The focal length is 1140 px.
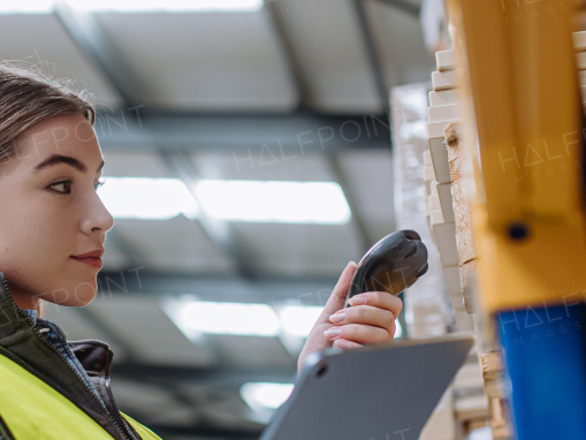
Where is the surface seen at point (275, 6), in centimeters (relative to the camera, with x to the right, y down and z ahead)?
(-14, -164, 884)

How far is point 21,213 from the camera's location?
1.80 metres

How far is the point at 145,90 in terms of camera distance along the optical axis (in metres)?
10.2

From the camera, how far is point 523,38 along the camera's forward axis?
3.65ft

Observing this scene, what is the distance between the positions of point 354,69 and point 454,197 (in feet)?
25.0

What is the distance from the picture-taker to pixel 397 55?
9712mm

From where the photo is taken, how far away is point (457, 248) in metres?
2.44

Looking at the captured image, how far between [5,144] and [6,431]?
54 cm

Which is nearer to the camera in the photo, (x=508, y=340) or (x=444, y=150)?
(x=508, y=340)

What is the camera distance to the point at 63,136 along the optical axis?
1860 mm

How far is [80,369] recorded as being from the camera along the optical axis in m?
1.79

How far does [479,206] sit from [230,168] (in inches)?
389

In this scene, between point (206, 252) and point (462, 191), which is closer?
point (462, 191)

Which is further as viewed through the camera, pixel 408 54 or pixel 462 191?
pixel 408 54

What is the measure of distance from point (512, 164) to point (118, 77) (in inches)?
347

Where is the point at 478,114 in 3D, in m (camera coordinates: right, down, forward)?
(0.19, -0.11, 1.17)

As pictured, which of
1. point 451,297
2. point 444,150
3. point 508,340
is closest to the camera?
point 508,340

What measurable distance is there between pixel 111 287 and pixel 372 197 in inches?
162

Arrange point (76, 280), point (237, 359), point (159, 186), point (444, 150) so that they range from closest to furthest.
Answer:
point (76, 280) < point (444, 150) < point (159, 186) < point (237, 359)

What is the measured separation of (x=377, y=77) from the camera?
9808mm

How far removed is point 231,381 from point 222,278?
458cm

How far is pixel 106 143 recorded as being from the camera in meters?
10.2

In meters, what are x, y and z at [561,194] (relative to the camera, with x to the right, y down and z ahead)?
(0.29, -0.03, 1.24)
